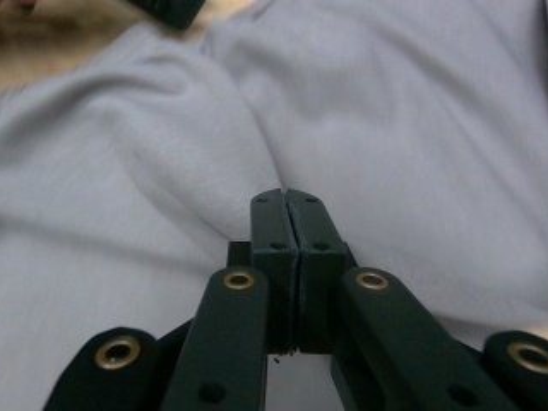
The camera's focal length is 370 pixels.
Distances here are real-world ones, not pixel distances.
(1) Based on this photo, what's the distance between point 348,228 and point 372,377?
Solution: roughly 7.4 cm
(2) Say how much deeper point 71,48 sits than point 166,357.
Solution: Roughly 13.6 cm.
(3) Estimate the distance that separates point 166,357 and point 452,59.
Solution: About 18.0 cm.
